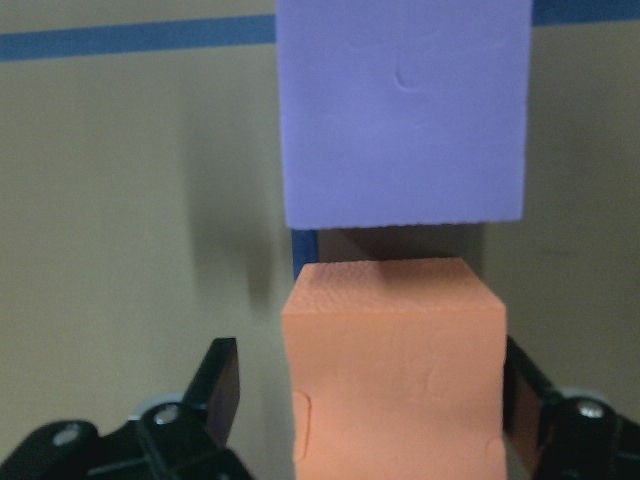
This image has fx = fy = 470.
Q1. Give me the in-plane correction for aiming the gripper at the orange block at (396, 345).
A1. 0.3 inches to the right and 0.6 inches up in the tool frame.

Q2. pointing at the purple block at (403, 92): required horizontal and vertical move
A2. 0.3 inches to the right and 3.2 inches up to line up with the purple block at (403, 92).

